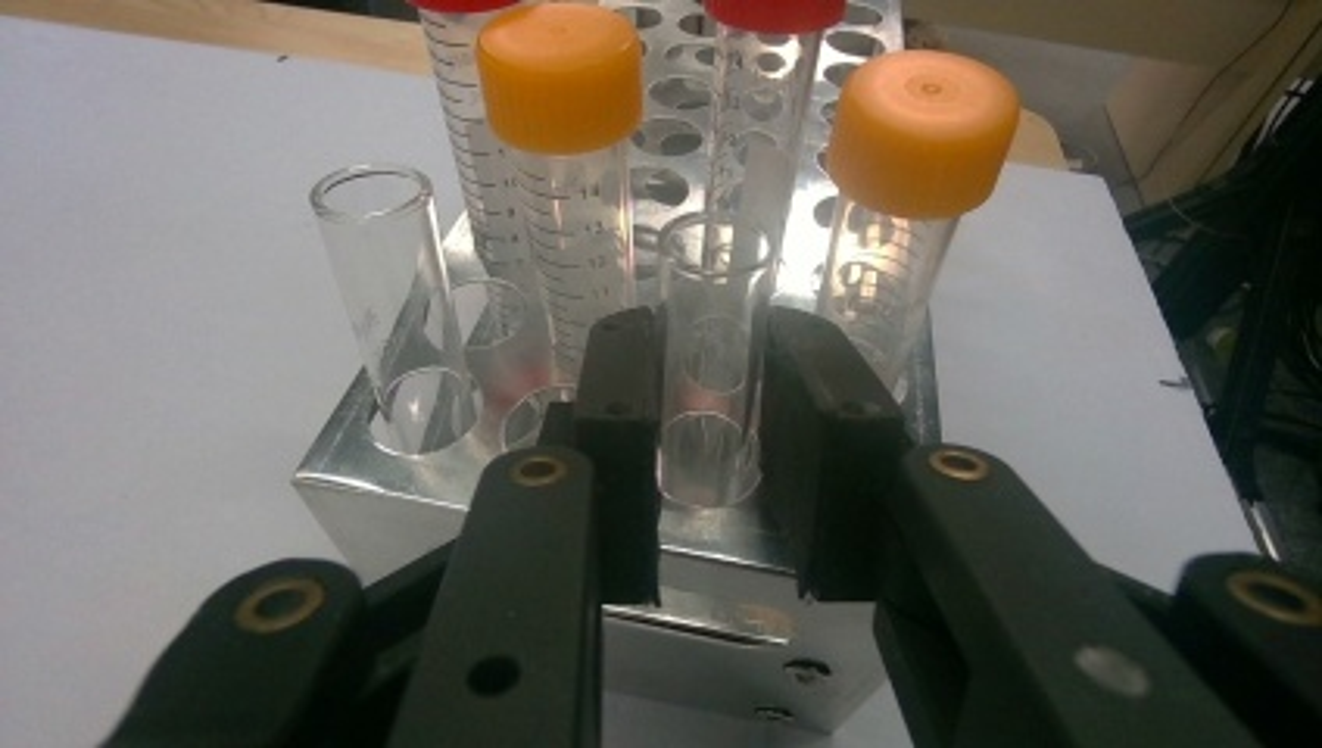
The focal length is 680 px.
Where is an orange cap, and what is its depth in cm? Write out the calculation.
Pixel: (556, 51)
Endpoints: (481, 79), (640, 79)
Size in the image = 640 − 481 = 159 px
Real size ≈ 2.0 cm
Depth = focal length × real size ÷ size in the image = 680 × 2.0 ÷ 159 = 8.6 cm
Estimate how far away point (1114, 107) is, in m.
1.84
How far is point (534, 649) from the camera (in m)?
0.05
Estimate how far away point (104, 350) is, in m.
0.21
